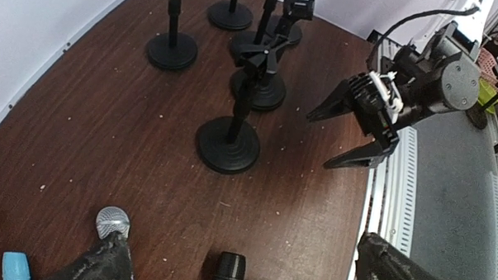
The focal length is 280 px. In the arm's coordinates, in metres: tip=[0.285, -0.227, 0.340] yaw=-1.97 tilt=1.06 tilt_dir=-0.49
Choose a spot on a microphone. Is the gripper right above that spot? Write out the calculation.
Microphone: pixel (229, 277)
Spot straight below the gripper: (206, 275)
Offset right in the picture ~ 0.029 m
Offset up in the picture ~ -0.002 m
Picture right, in the arm's axes = (cos(yaw), sin(yaw)) = (cos(-1.97), sin(-1.97)) = (-0.389, -0.921)
Picture up, in the arm's axes = (-sin(yaw), cos(yaw)) = (0.921, -0.389)
Move = offset right * picture right + offset up * picture up = 0.029 * (-0.389, -0.921) + (-0.002) * (0.921, -0.389) = (-0.013, -0.026) m
Goal = tip + move = (0.285, -0.227) + (-0.013, -0.026) = (0.272, -0.253) m
Length of the move = sqrt((-0.013)**2 + (-0.026)**2) = 0.029 m
Lined up (within 0.02 m)? 0.029 >= 0.02, so no
